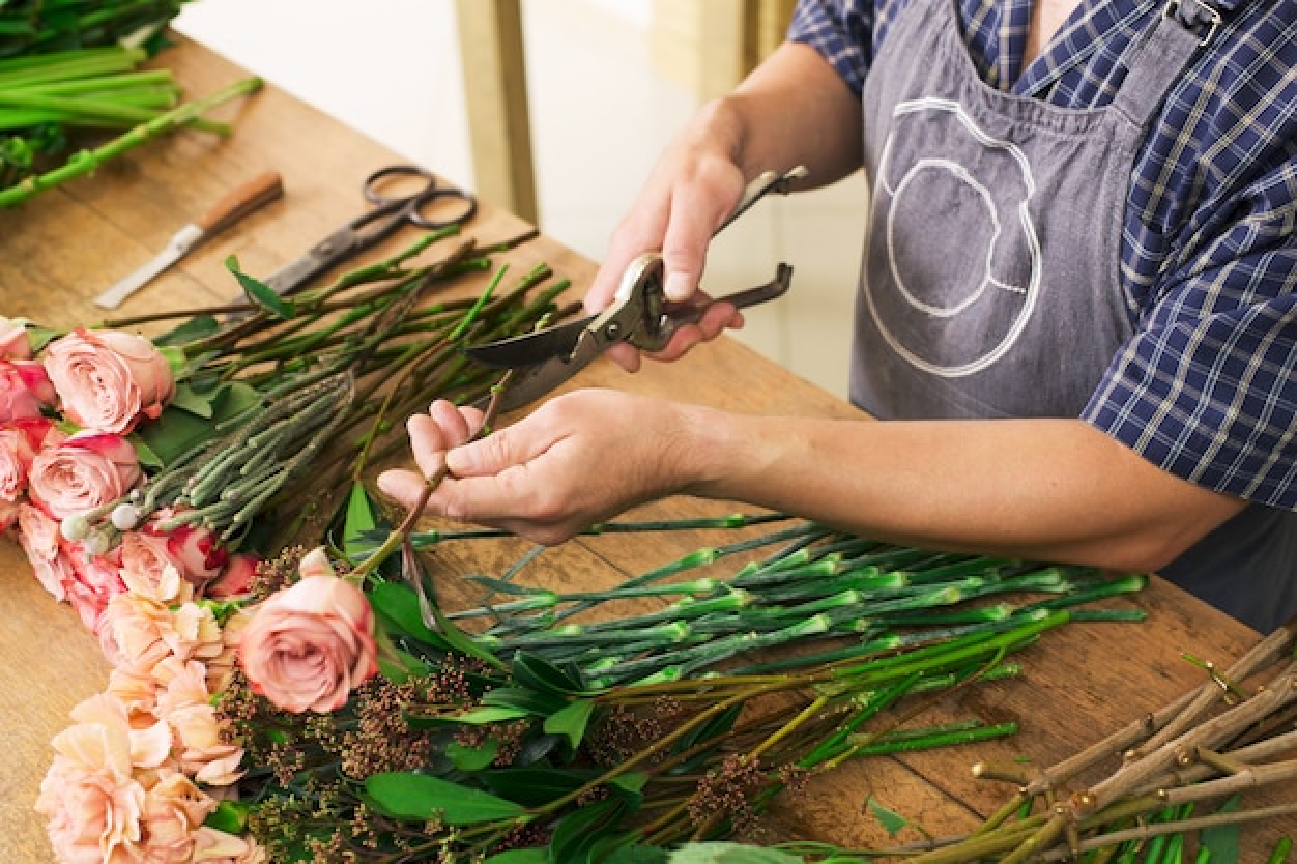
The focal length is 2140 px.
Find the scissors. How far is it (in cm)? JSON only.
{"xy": [618, 318], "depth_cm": 122.2}
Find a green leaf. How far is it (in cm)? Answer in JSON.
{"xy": [436, 800], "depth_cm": 101.7}
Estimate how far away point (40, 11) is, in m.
1.52
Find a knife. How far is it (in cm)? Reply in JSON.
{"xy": [197, 233], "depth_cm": 143.0}
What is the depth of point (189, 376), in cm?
123.9
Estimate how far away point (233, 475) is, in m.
1.19
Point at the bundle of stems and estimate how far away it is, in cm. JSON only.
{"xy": [782, 603], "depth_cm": 118.6}
